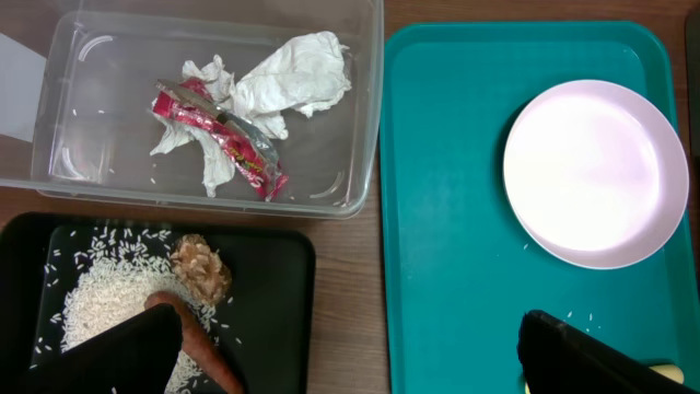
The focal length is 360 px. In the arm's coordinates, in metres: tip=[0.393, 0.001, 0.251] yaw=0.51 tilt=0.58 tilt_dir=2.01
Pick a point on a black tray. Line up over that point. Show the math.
Black tray: at (268, 256)
Going straight down, the gripper lands at: (337, 265)
Gap right in the picture: about -0.067 m
Gap up in the picture: about 0.008 m
Picture right, in the arm's axes = (cos(yaw), sin(yaw)) = (cos(0.51), sin(0.51)) = (0.873, 0.488)
Picture up, in the arm's axes = (-sin(yaw), cos(yaw)) = (-0.488, 0.873)
Move = gap right * picture right + gap up * picture up = -0.067 * (0.873, 0.488) + 0.008 * (-0.488, 0.873) = (-0.062, -0.026) m
New position = tip + move = (0.393, 0.001) + (-0.062, -0.026) = (0.331, -0.025) m
Distance to move = sqrt((-0.062)^2 + (-0.026)^2) = 0.067 m
Lined up before moving (within 0.02 m)? 0.067 >= 0.02, so no
